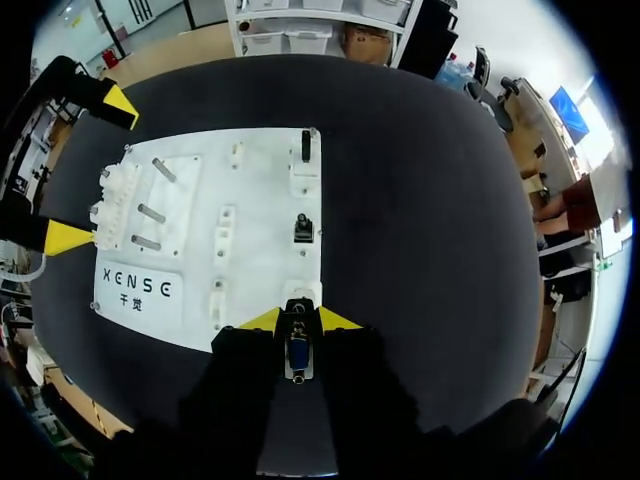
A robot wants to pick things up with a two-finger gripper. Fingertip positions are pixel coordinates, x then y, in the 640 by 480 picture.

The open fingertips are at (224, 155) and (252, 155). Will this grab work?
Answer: Yes

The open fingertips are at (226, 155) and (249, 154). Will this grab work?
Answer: Yes

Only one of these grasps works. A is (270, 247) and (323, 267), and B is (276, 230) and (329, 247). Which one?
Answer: B

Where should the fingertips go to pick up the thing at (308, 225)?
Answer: [[282, 231], [324, 235]]

